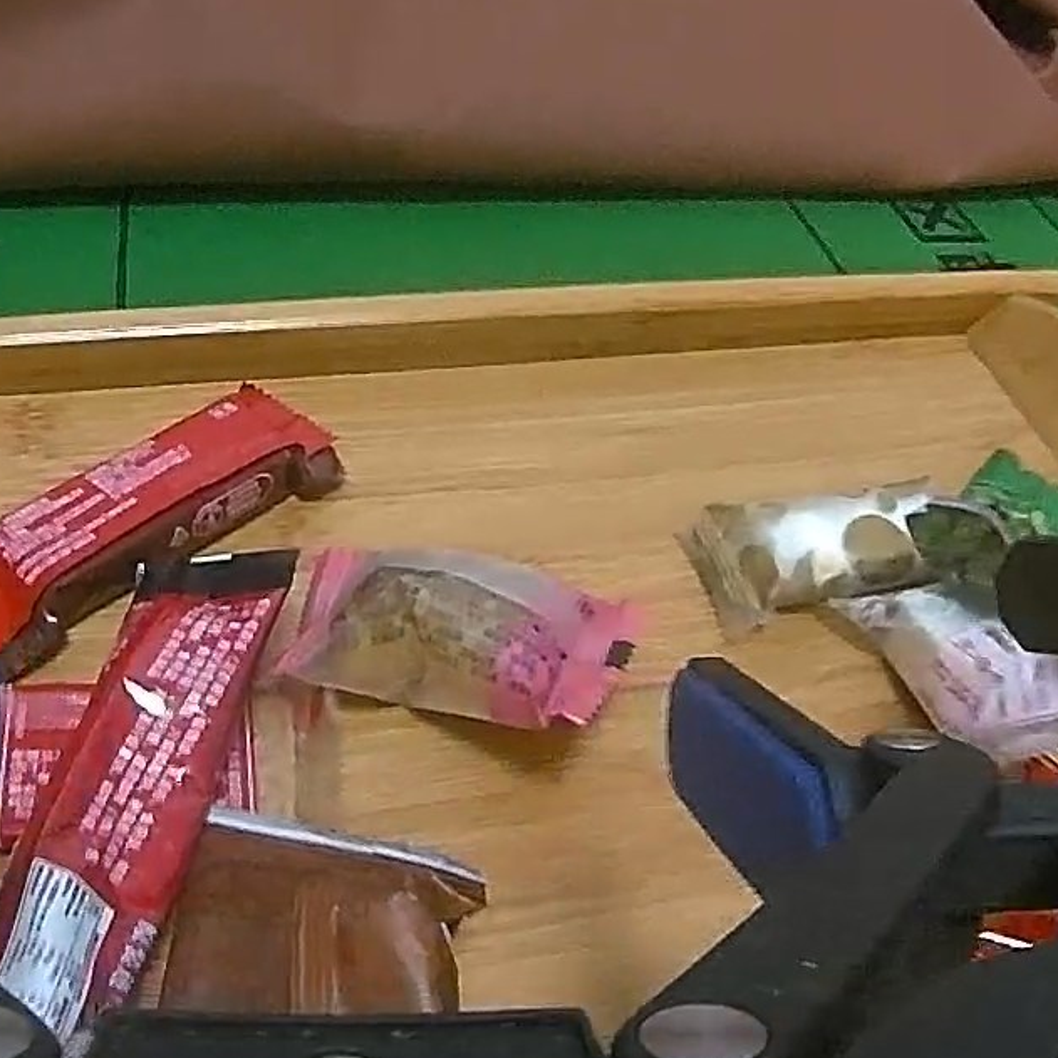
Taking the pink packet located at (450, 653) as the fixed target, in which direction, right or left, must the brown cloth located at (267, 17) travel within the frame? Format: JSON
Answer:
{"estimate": "right"}
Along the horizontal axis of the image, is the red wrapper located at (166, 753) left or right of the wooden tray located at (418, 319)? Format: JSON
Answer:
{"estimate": "left"}
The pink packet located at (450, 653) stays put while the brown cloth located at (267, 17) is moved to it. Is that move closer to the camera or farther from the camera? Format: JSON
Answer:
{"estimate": "closer"}
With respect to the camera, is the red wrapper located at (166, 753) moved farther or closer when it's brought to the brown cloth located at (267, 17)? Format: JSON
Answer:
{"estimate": "farther"}
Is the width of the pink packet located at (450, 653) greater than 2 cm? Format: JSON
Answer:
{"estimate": true}
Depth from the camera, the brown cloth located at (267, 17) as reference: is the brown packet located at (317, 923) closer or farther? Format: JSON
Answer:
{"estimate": "closer"}
